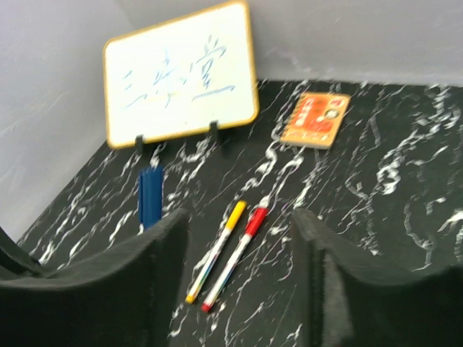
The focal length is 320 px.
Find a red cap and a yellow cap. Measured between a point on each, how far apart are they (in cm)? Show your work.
Red cap: at (261, 212), depth ≈ 41.5 cm
Yellow cap: at (239, 208), depth ≈ 43.1 cm
Gap in the image plane ≈ 3.0 cm
Depth gap = 43.1 - 41.5 = 1.6 cm
Distance = sqrt(gap in the image plane^2 + depth gap^2) = sqrt(3.0^2 + 1.6^2) = 3.4 cm
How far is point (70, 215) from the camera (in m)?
0.563
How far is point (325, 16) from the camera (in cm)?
48.9
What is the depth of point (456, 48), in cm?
43.1
